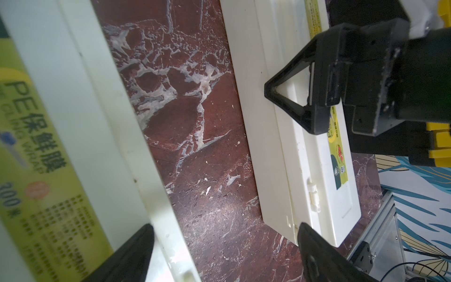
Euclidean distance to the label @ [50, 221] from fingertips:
0.088 m.
